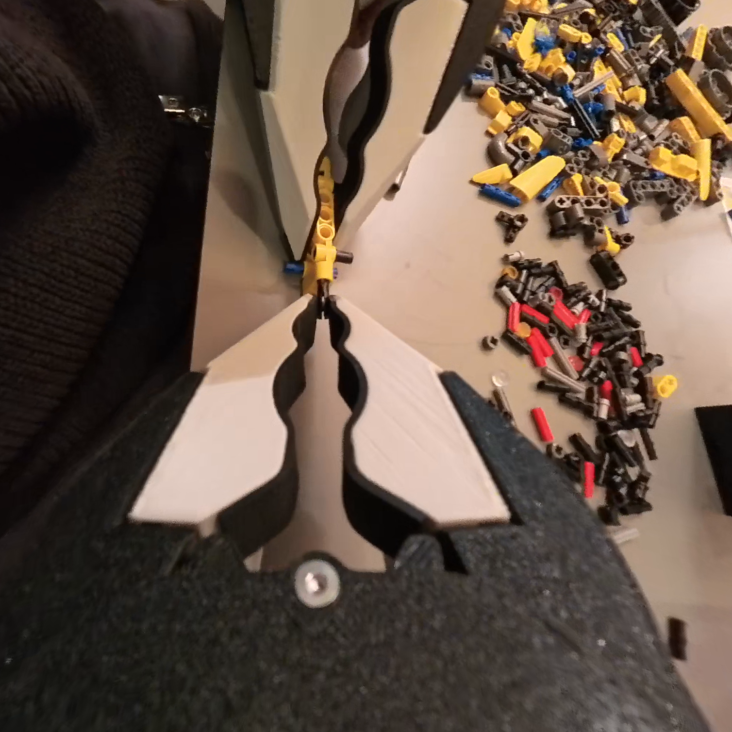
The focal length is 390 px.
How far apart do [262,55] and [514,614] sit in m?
0.150

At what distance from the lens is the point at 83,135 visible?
0.147 metres

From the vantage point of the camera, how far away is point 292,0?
108 mm

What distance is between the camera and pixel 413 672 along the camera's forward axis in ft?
0.158

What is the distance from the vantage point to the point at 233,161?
0.554ft

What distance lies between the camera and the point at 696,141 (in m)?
0.273

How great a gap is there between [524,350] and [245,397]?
15.8cm

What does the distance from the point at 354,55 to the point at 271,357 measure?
0.658ft

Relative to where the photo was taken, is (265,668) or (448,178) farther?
(448,178)

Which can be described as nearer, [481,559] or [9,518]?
[481,559]

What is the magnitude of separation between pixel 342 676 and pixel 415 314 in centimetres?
15.6

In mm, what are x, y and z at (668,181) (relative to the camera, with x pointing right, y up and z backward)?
(193, 121, -266)

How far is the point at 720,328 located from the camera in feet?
0.866

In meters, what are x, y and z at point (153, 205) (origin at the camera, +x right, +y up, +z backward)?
(-0.109, 0.082, -0.184)

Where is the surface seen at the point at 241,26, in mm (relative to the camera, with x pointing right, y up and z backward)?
(-65, 176, -183)

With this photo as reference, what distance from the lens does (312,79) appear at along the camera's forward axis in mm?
121

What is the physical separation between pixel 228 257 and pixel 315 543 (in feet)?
0.397

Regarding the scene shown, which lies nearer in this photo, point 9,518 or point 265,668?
point 265,668

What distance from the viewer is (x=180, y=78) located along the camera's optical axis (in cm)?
26.3

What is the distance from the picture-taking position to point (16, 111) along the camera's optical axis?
114mm

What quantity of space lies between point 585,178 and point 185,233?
232 millimetres
